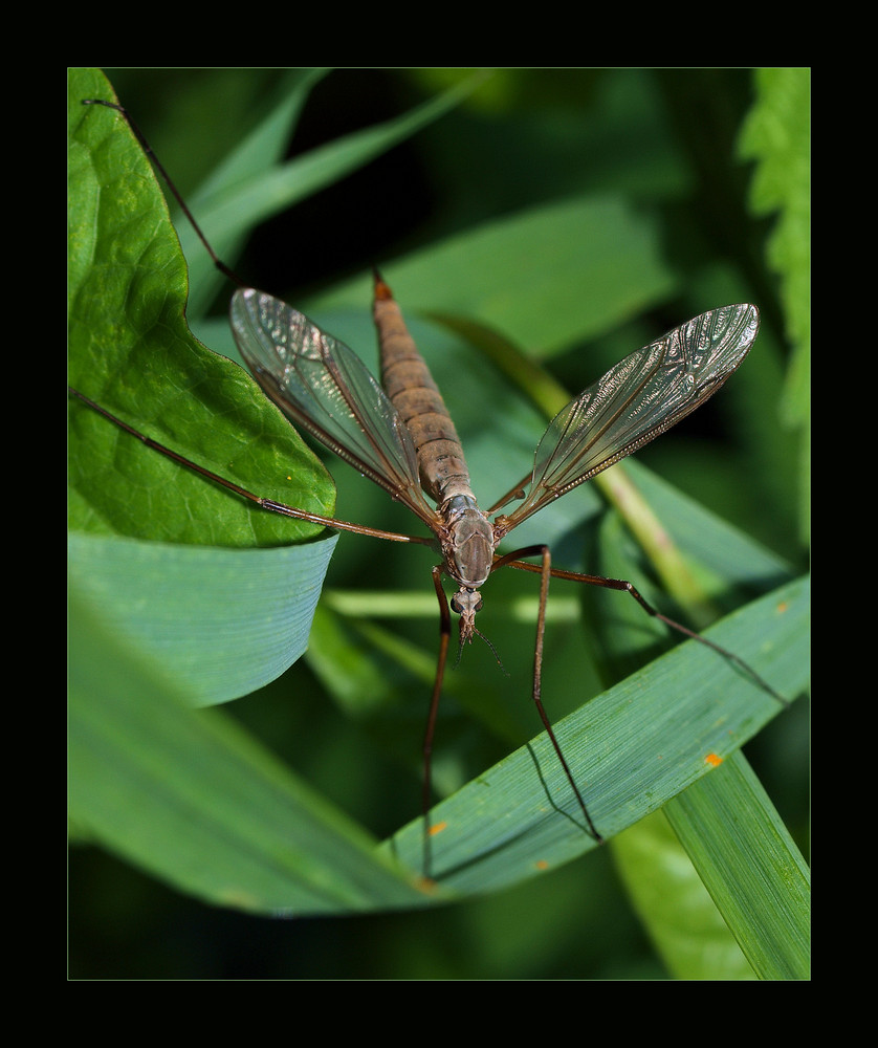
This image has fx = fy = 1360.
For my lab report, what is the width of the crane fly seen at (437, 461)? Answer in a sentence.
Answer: For the crane fly seen at (437, 461), the width is 5.2 cm.
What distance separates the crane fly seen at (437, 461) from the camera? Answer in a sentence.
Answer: Seen from the camera, the crane fly seen at (437, 461) lies at a depth of 9.5 cm.
